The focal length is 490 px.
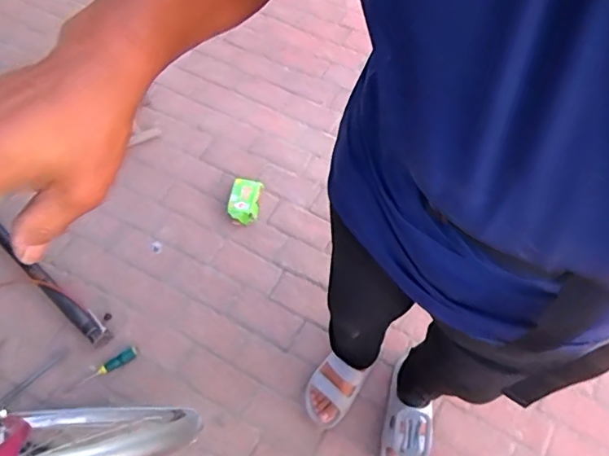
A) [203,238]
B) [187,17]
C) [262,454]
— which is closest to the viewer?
[187,17]

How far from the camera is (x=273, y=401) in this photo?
1.205 m

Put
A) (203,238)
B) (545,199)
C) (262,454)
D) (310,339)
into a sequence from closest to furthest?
(545,199)
(262,454)
(310,339)
(203,238)

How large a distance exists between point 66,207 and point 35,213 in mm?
20

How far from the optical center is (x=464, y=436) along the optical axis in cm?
117.8

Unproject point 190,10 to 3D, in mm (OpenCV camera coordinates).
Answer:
(-72, -137, 309)

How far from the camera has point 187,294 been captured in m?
1.317

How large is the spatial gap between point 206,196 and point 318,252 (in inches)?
14.97

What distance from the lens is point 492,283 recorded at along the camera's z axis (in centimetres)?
40.3

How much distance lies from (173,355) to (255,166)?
0.621 metres

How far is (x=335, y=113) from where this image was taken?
5.067 ft

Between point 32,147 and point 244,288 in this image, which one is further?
point 244,288

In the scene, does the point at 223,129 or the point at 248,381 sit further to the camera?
the point at 223,129

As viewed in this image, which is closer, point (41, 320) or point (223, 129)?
point (41, 320)

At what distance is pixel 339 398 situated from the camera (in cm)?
117.3

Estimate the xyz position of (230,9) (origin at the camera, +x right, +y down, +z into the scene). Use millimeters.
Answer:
(-51, -149, 334)

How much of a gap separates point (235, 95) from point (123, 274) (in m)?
0.696

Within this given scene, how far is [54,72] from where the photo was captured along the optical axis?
26.7 centimetres

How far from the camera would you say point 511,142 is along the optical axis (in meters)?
0.231

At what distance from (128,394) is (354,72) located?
116.7 cm

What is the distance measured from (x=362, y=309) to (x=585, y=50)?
2.133 ft

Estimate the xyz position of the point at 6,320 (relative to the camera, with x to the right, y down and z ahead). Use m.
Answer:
(-0.748, 0.232, 1.234)

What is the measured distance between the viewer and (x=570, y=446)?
1214mm
